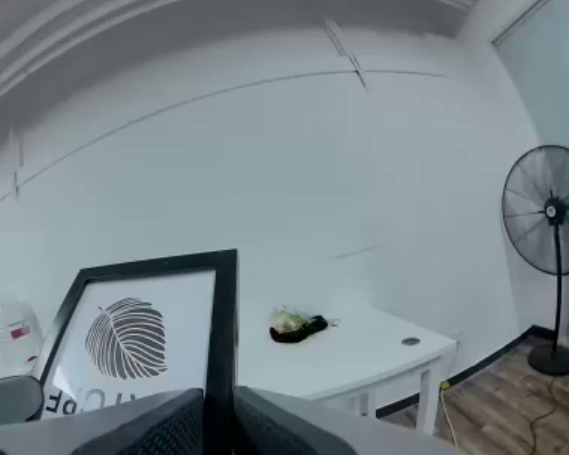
Query: Depth difference? the spot at pixel [178, 111] vs. the white table @ [364, 344]. Use cm.
Result: Just about 41.8 cm.
Query: Which object has the greater depth, the spot at pixel [313, 86] or the spot at pixel [105, 289]?
Result: The spot at pixel [313, 86] is further.
Query: Depth estimate for the spot at pixel [59, 376], please. Use cm.
Result: The depth is 8.0 cm.
